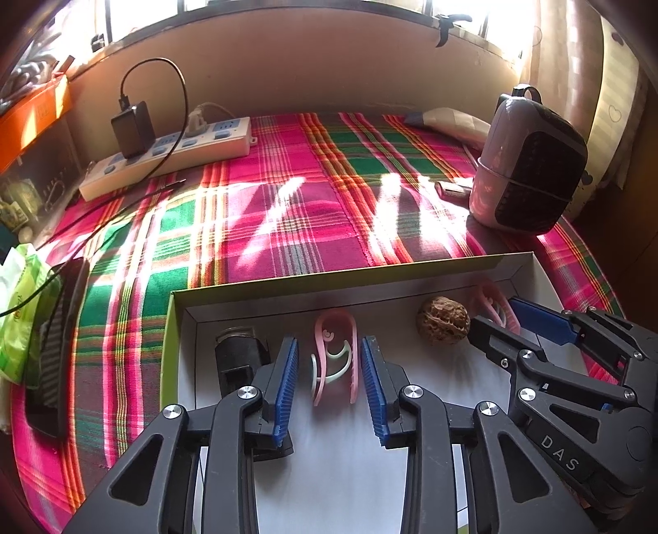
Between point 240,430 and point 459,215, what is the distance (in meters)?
0.237

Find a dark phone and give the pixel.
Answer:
(54, 349)

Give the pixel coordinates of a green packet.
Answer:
(23, 313)

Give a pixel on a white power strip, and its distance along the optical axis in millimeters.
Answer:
(164, 151), 221 millimeters

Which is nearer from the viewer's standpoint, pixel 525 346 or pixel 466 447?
pixel 466 447

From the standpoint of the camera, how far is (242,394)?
3.03 inches

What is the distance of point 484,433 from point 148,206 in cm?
29.7

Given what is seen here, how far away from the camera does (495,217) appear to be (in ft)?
0.602

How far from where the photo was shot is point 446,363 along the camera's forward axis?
5.23 inches

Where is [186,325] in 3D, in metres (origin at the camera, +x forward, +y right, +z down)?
(0.122, -0.078, 0.025)

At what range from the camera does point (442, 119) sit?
1.017ft

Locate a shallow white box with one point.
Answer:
(329, 287)

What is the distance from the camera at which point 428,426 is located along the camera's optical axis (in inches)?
2.42

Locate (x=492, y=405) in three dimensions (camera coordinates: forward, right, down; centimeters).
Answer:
(6.5, 5.5, 4.2)

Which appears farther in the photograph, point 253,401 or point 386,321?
point 386,321

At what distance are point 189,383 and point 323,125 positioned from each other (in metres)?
0.346

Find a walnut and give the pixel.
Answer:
(443, 321)

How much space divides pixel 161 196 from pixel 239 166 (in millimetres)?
90

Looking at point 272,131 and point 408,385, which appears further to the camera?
point 272,131

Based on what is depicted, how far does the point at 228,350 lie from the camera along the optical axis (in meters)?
0.109

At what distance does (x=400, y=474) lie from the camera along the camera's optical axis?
9.8cm

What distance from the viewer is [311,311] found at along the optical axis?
0.146m
